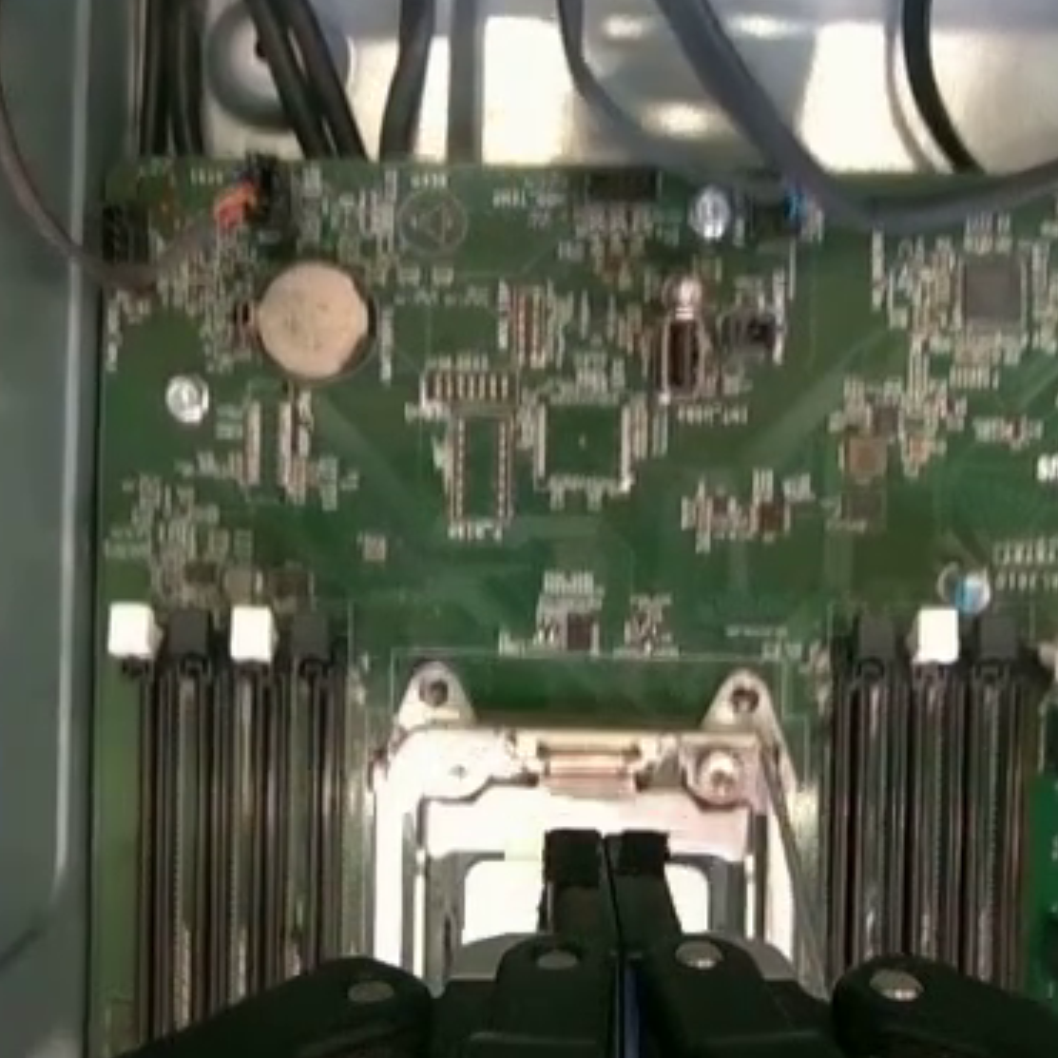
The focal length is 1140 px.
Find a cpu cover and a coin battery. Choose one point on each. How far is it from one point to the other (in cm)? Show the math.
Cpu cover: at (563, 751), depth ≈ 19.9 cm
Coin battery: at (315, 315), depth ≈ 20.0 cm
Difference across the image ≈ 8.8 cm
Depth difference = 20.0 - 19.9 = 0.1 cm
Straight-line distance = √(difference across the image² + depth difference²) = √(8.8² + 0.1²) = 8.8 cm
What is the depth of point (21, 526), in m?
0.183
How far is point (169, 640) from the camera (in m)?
0.189
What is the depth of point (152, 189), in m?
0.206
